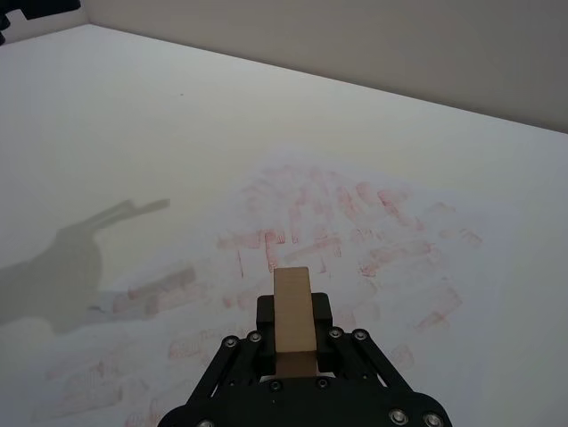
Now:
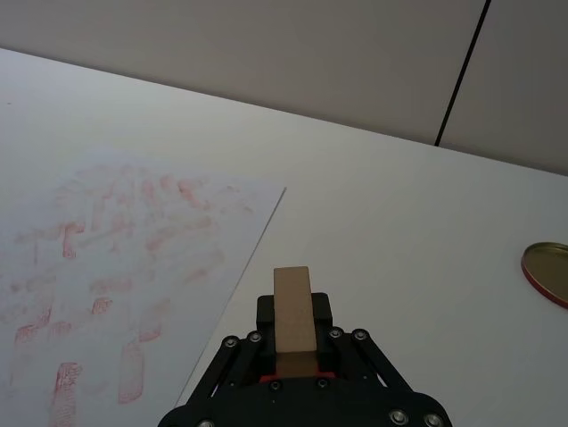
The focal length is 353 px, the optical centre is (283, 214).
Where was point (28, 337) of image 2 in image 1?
hidden
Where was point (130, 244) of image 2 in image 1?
[341, 265]
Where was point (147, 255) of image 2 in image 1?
[364, 282]
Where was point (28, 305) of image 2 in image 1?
[244, 328]
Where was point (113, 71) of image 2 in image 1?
[276, 65]
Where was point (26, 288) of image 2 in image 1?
[238, 306]
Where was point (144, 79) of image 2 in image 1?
[310, 72]
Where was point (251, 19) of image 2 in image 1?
out of view
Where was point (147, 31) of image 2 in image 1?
[325, 21]
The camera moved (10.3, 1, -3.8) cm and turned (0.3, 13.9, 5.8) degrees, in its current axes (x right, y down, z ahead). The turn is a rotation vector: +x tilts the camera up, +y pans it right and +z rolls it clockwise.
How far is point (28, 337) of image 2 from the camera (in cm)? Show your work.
In image 1: hidden, so can't triangulate
Depth by eye ≈ 20.9 cm
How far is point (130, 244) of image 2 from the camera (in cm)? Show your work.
In image 1: (341, 265)
Lens distortion: small
Corrected for the turn = (341, 265) rotated by (-0.3, -13.9, -5.8) degrees = (260, 265)
Disparity in x = 260 − 130 = 130 px
Pixels from centre = 260 − 283 = -23 px
Depth = (focal length × move right − pixels from centre × move ahead) / disparity = (353 × 10.3 − (-23) × (-3.8)) / 130 = (3635.9 − 87.4) / 130 = 3548.5 / 130 = 27.3 cm
